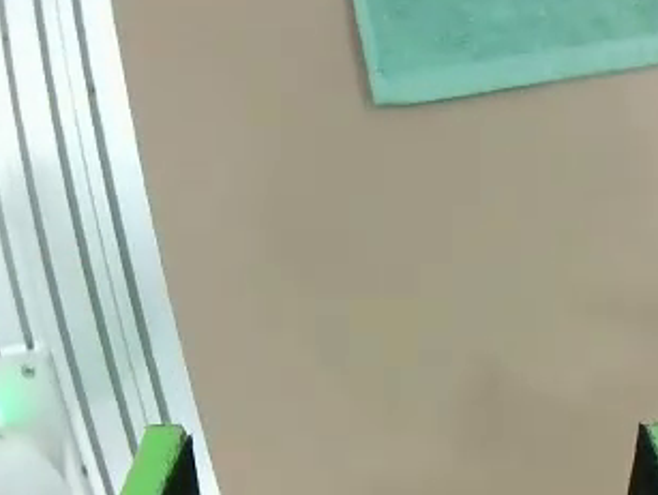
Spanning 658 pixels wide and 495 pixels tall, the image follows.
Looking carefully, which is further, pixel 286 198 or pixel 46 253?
pixel 46 253

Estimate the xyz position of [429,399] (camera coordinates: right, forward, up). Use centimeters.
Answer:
(5.6, 42.8, -8.5)

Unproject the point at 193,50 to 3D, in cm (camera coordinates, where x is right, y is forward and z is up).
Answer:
(-7.4, 40.8, 10.6)

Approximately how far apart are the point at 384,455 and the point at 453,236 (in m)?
0.13

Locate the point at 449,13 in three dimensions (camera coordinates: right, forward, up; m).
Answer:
(0.064, 0.408, 0.127)

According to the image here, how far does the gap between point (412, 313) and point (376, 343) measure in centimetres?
2.6

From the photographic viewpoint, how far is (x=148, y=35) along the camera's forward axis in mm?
407

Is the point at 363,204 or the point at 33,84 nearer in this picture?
the point at 363,204

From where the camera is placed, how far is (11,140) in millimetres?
541

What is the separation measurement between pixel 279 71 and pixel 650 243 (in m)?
0.23

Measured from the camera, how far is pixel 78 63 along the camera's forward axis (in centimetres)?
53.6

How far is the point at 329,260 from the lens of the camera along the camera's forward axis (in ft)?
1.38

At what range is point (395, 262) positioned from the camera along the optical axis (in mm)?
421

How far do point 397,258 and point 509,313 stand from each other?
0.07 meters

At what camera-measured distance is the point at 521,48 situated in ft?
1.35

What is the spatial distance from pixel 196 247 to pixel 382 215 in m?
0.10

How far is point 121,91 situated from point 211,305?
0.664 feet

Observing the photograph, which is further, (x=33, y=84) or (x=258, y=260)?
(x=33, y=84)

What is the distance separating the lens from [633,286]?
42.5 cm

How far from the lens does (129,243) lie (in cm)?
54.8

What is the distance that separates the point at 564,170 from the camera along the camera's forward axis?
41.9 cm
